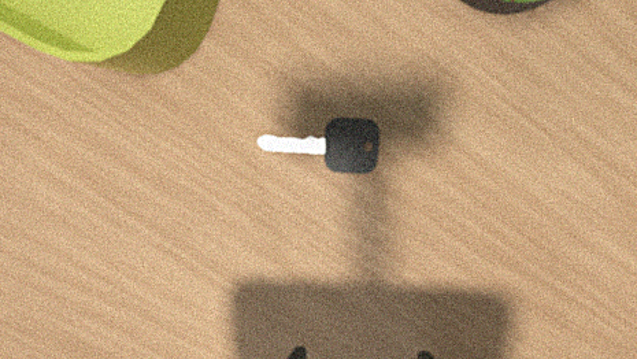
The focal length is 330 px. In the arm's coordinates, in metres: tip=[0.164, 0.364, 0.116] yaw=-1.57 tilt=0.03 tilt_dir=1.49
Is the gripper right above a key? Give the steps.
Key: at (337, 145)
Where the gripper would land: (361, 322)
Error right in the image: about -0.015 m
Error up in the image: about 0.089 m
Image right, in the arm's axes = (cos(yaw), sin(yaw)) = (cos(-1.57), sin(-1.57)) = (0.001, -1.000)
Image up, in the arm's axes = (-sin(yaw), cos(yaw)) = (1.000, 0.001)
Move = error right * image right + error up * image up = -0.015 * (0.001, -1.000) + 0.089 * (1.000, 0.001) = (0.089, 0.015) m
Goal = tip + move = (0.164, 0.364) + (0.089, 0.015) = (0.253, 0.379) m
Length of the move = sqrt(0.089^2 + 0.015^2) = 0.090 m
Lined up (within 0.02 m)? 0.090 >= 0.02, so no
